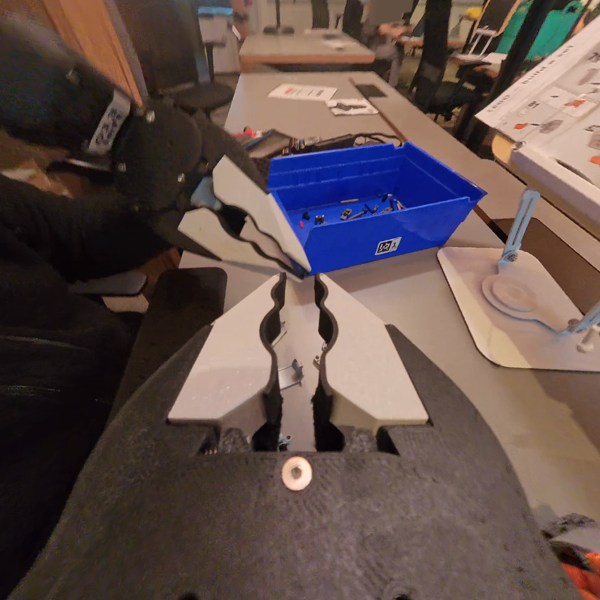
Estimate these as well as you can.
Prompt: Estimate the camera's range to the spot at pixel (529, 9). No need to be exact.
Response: 0.66 m.

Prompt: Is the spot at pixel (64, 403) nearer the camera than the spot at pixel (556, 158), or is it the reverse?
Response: The spot at pixel (64, 403).

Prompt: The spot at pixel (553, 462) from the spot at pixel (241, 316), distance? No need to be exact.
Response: 0.35 m.

